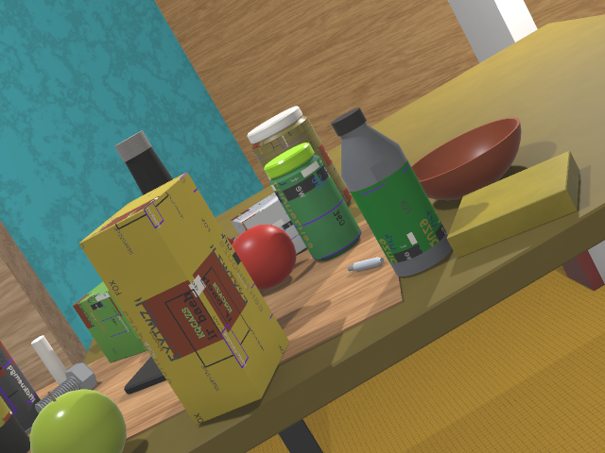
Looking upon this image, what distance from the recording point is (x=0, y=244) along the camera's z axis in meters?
2.994

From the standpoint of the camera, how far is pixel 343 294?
2.800 ft

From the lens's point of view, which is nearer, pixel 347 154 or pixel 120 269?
pixel 120 269

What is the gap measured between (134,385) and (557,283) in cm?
225.2

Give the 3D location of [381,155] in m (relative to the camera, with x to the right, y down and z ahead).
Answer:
(0.069, -0.063, 0.776)

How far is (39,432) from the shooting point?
2.407 ft

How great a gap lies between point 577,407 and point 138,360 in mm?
1498

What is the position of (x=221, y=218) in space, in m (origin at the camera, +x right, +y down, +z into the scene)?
(-0.153, -0.015, 1.669)

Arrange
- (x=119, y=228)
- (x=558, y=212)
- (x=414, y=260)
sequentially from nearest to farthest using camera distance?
1. (x=119, y=228)
2. (x=558, y=212)
3. (x=414, y=260)

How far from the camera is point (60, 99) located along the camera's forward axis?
414.5 cm

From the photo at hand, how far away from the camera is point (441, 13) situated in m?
4.020

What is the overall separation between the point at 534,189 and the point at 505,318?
219.6cm

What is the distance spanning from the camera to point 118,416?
75.7 centimetres

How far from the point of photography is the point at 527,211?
74.8 centimetres

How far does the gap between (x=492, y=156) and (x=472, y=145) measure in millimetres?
123

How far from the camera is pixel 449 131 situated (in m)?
1.297

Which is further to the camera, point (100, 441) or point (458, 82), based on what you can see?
point (458, 82)

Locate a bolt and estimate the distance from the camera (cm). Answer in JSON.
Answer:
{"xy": [72, 382], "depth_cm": 101.6}
